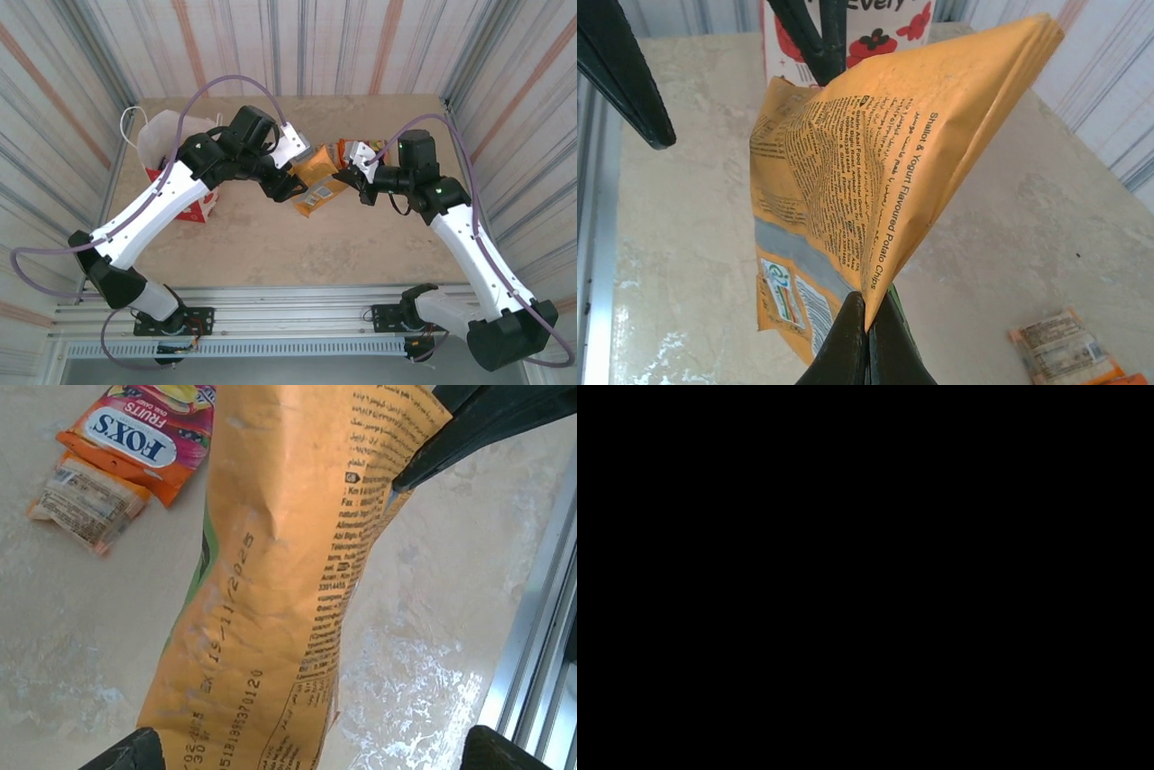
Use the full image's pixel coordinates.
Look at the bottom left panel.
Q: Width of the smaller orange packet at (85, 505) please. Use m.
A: I'd estimate 0.084 m.
